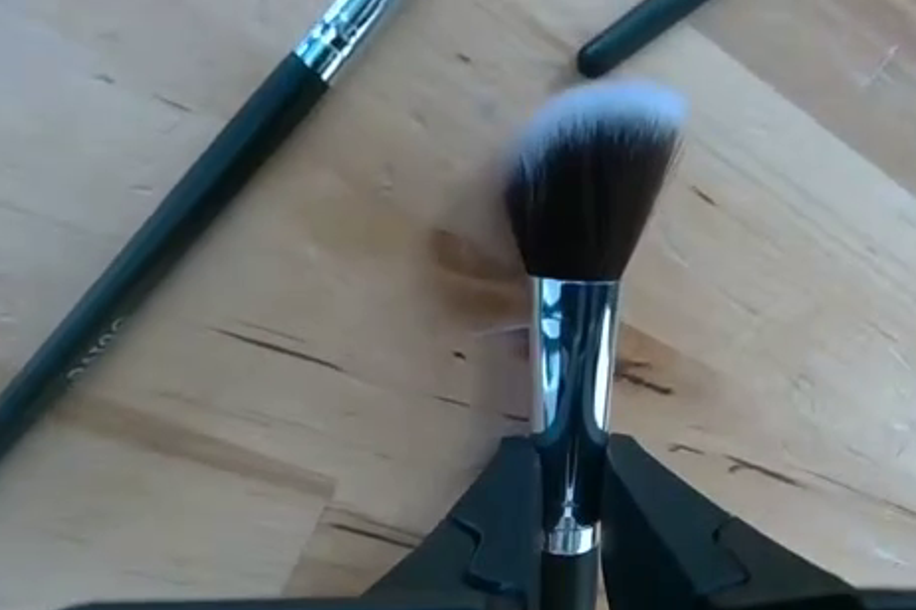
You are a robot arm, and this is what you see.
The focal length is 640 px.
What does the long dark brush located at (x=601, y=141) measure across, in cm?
2.2 centimetres

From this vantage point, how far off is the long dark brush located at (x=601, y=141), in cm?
9.3 centimetres

